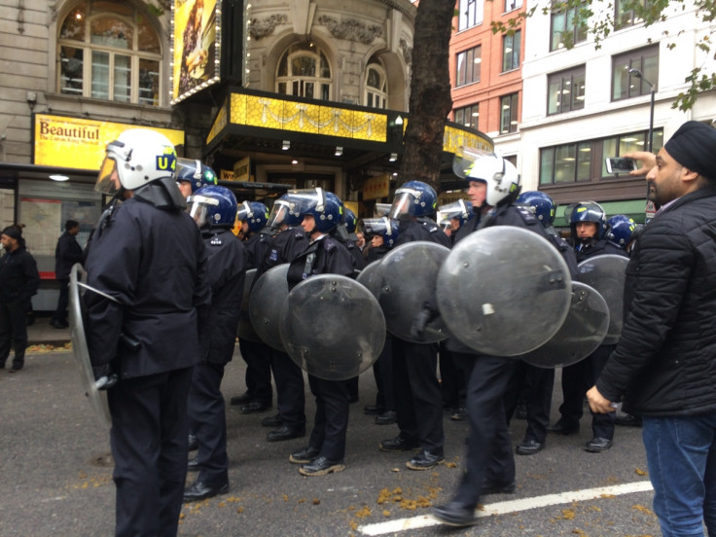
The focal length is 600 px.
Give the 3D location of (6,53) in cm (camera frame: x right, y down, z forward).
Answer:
(-785, -479, 1343)

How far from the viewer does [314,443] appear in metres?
4.54

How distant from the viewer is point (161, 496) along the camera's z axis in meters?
2.90

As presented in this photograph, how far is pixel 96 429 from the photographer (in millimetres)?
5266

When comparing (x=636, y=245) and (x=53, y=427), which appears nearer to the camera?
(x=636, y=245)

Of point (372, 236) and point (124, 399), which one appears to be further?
point (372, 236)

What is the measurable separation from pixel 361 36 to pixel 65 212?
9087mm

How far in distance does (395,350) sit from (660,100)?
26242mm

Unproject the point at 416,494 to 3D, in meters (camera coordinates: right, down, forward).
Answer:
(0.38, 1.47, 3.91)

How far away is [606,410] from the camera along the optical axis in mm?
2418

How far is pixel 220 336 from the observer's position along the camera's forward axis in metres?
4.12

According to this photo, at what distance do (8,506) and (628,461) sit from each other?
434 cm

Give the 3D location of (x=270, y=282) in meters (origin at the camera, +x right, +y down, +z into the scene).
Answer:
(-0.70, 0.11, 4.82)

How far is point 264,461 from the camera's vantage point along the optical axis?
4539mm

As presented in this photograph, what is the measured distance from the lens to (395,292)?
4320mm

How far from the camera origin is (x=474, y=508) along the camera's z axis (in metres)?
3.35

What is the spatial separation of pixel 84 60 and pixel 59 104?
135 cm

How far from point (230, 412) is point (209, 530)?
8.77 feet

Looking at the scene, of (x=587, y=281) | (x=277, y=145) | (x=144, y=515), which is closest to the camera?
(x=144, y=515)

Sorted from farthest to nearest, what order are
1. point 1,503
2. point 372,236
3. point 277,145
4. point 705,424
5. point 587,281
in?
point 277,145 → point 372,236 → point 587,281 → point 1,503 → point 705,424

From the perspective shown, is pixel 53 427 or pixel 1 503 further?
pixel 53 427

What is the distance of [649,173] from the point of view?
8.38ft

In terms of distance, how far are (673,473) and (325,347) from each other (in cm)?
230
